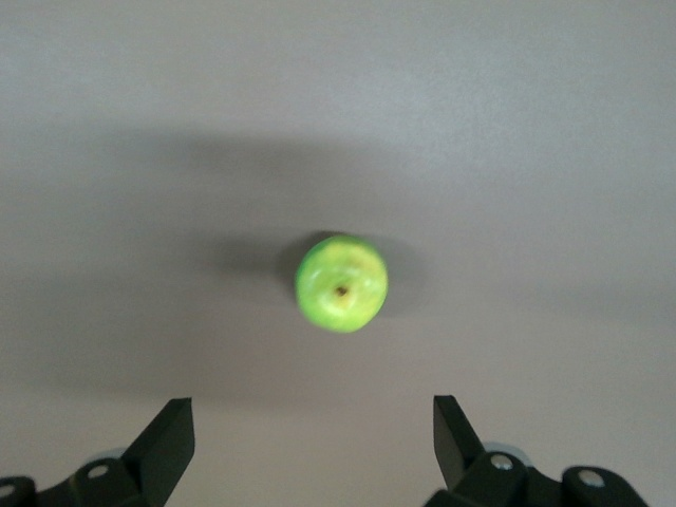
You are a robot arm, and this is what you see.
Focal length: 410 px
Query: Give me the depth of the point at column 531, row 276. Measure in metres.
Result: 0.390 metres
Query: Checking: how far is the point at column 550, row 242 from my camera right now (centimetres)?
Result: 38.0 centimetres
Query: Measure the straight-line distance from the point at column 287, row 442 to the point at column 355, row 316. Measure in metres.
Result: 0.209 metres
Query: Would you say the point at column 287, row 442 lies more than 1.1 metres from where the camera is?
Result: Nope
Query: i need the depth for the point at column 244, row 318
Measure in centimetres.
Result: 41.1 centimetres
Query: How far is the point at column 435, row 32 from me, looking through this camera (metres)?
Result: 0.332 metres
